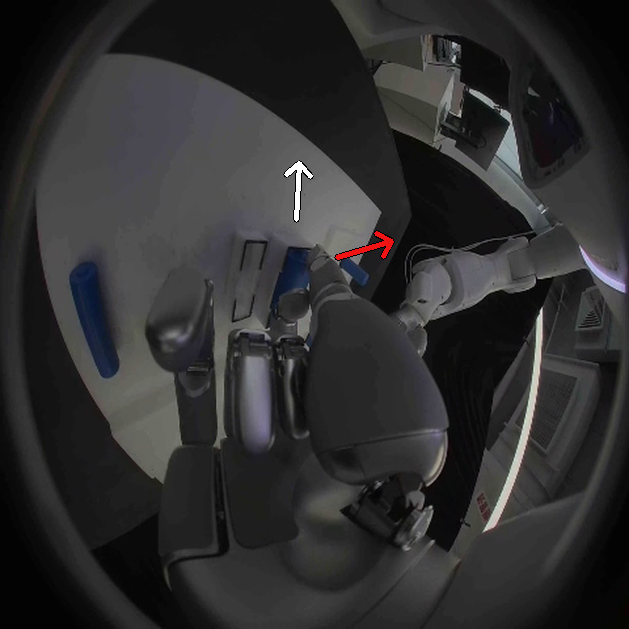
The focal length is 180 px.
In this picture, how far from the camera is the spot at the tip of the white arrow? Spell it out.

Twelve centimetres

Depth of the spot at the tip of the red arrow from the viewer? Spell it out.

Forty-nine centimetres

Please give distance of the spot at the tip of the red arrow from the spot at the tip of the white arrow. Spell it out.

Forty-six centimetres

